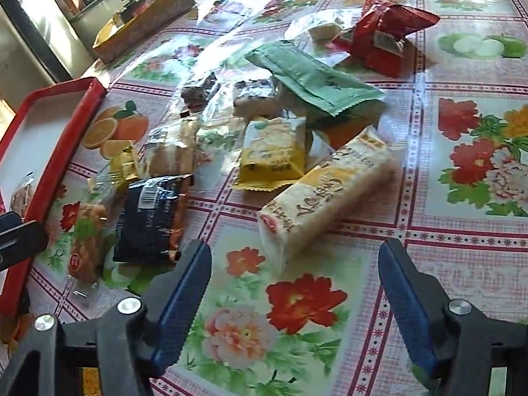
**Once the image is turned upside down by a half-turn rotation, is the yellow biscuit packet near column 272, row 158 on the left or right of the barcode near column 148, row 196?**
left

**If the robot clears objects from right to left in the image, which does it pick first, the yellow biscuit packet near column 272, row 158 or the barcode?**
the yellow biscuit packet

**Starting a slow upward pan at the bottom of the picture, which would a viewer see before the other: the green pack or the yellow biscuit packet near column 272, row 158?**
the yellow biscuit packet

